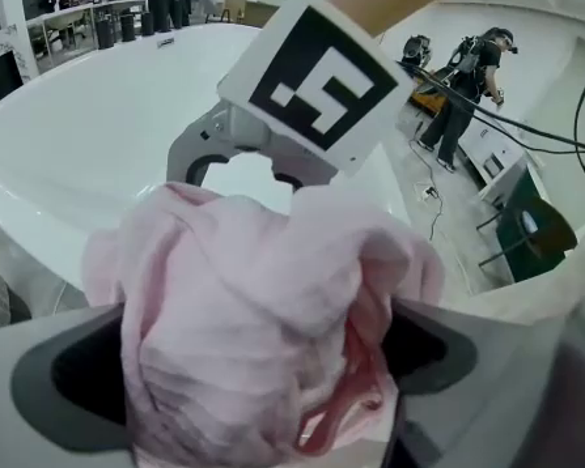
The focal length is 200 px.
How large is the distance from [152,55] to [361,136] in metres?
0.803

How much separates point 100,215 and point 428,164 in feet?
7.857

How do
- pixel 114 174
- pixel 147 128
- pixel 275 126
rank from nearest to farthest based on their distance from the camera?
pixel 275 126, pixel 114 174, pixel 147 128

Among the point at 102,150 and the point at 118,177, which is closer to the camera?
the point at 102,150

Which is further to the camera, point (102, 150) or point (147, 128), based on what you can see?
point (147, 128)

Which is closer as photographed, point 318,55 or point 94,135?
point 318,55

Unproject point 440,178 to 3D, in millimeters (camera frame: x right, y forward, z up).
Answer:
(1410, 1643, 481)

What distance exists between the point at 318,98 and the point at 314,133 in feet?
0.073

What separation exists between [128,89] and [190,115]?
0.382 metres

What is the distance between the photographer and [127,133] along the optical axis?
453 mm

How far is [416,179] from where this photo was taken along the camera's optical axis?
1516mm

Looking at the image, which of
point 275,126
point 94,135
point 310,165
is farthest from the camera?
point 94,135

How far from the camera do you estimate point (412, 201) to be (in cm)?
135.1

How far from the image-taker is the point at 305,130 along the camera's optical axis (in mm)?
106

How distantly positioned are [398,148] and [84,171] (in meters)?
2.208

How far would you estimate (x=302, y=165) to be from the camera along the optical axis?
0.503 ft

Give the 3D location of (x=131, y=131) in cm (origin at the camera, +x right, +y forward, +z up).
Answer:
(-52.3, 46.4, 33.2)

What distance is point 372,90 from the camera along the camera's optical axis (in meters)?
0.083

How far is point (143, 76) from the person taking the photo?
41.4 centimetres

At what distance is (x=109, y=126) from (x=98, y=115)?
0.051 m

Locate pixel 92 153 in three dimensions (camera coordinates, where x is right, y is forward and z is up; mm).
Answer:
(-546, 348, 211)

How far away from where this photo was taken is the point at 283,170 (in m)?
0.156

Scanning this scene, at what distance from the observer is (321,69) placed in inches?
3.02
